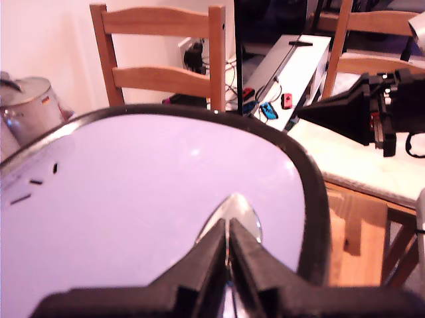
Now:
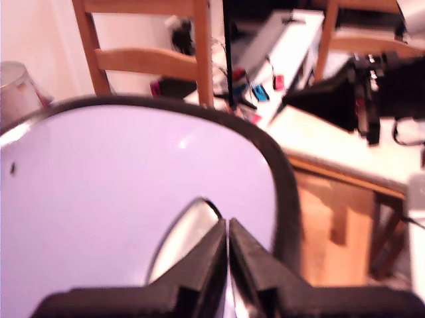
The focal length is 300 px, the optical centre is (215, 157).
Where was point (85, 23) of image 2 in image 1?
[104, 43]
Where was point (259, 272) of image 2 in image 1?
on the gripper
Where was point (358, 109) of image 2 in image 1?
[374, 122]
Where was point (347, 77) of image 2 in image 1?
[362, 91]
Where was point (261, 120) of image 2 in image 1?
hidden
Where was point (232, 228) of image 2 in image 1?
on the gripper
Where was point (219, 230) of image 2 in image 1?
on the gripper
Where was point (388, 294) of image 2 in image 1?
on the gripper
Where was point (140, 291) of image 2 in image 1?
on the gripper
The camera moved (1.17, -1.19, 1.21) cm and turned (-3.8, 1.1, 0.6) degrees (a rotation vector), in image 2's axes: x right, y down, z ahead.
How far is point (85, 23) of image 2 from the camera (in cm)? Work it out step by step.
Match in image 1: (104, 43)
Lens distortion: small
With the camera's turn undone = (104, 43) rotated by (3.8, -1.1, -0.6) degrees = (93, 20)
Parallax in x = 93 − 85 = 8 px, too small to triangulate
Estimated depth ≈ 60.1 cm
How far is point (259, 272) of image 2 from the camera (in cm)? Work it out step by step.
Match in image 1: it moves with the camera, so can't triangulate
Estimated depth ≈ 8.5 cm
